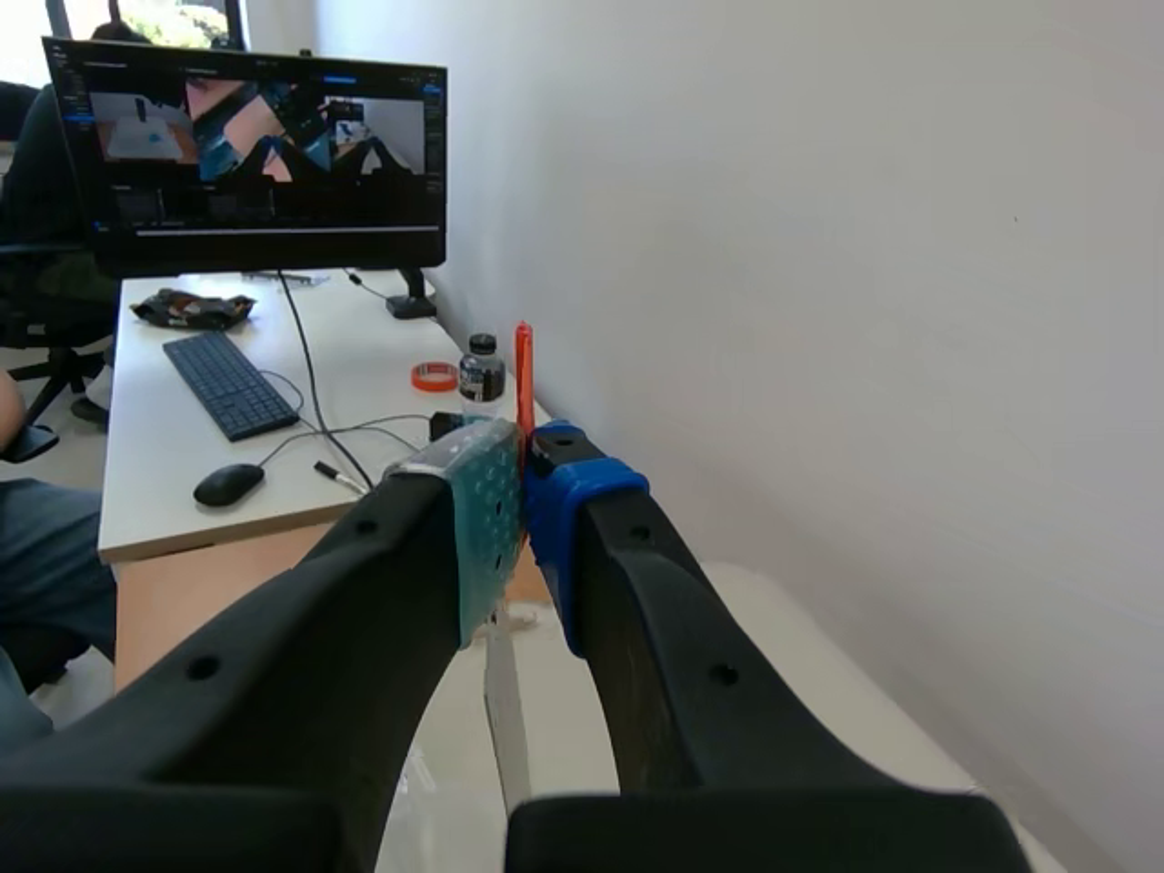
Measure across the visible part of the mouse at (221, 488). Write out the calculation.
True size ≈ 9.6 cm
Edges: (197, 500), (260, 469)
Size in pixels = √((260 − 197)² + (500 − 469)²) = 70 px
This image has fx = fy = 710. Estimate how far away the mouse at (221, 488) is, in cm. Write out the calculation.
Distance from the camera = focal length × true size / size in pixels = 710 × 9.6 / 70 = 97.4 cm
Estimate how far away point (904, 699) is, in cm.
73.5
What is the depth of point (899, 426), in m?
0.690
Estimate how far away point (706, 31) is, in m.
0.827
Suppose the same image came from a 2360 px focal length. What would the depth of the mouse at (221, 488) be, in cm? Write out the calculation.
Distance from the camera = focal length × true size / size in pixels = 2360 × 9.6 / 70 = 323.7 cm
